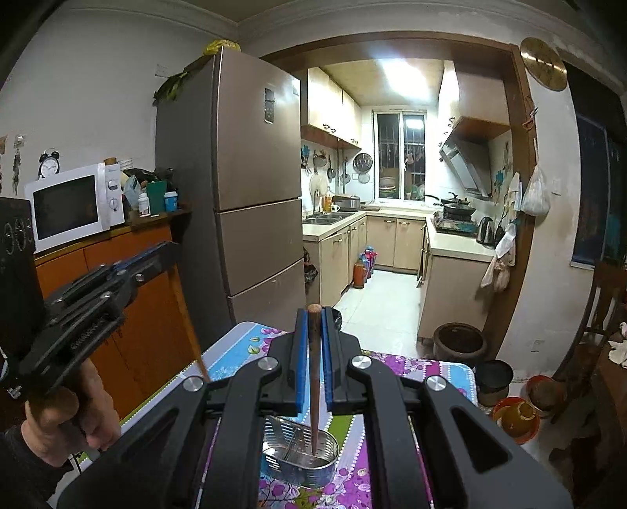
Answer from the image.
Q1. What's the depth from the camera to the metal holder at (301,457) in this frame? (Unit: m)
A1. Maybe 0.338 metres.

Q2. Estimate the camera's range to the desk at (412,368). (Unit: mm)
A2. Estimated at 569 millimetres.

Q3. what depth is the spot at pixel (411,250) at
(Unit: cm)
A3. 287.1 centimetres.

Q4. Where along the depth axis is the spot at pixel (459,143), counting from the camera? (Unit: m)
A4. Somewhere near 1.590 metres.

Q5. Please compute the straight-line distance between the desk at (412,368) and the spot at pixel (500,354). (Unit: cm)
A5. 112.9 centimetres or so.

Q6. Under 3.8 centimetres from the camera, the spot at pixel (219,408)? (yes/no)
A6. No

